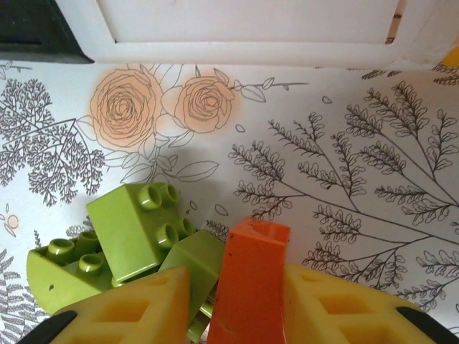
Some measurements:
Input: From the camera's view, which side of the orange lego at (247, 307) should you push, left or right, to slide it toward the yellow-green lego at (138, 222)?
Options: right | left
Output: right
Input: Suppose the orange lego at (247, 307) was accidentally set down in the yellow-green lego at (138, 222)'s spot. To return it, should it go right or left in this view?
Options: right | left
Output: right
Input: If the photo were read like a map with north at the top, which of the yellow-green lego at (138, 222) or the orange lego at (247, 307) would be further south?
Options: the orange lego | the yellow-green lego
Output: the orange lego
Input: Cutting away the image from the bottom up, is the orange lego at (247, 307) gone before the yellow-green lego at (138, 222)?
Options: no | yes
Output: yes
